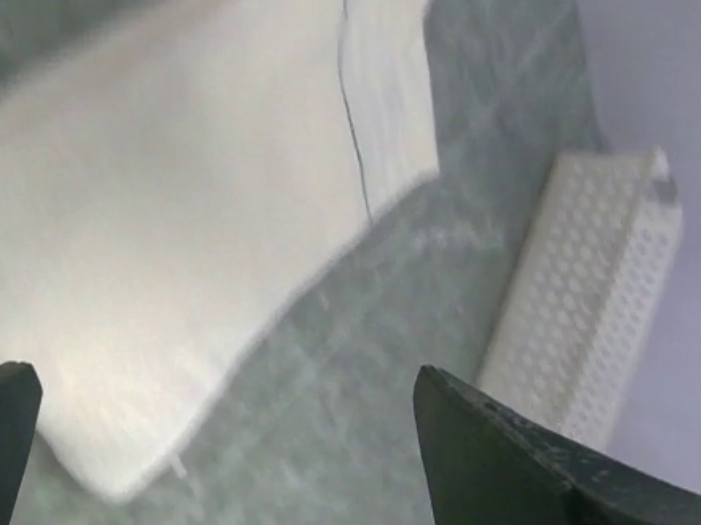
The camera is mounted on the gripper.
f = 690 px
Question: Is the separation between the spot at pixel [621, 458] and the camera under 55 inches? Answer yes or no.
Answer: Yes.

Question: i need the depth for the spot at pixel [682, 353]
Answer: 31.8 inches.

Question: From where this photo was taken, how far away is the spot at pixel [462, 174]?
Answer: 21.0 inches.

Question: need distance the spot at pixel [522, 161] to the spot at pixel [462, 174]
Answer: 4.4 inches.

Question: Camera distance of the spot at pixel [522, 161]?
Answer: 24.5 inches.

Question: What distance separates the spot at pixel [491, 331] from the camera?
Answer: 25.7 inches.

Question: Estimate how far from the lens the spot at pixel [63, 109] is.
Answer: 9.6 inches.

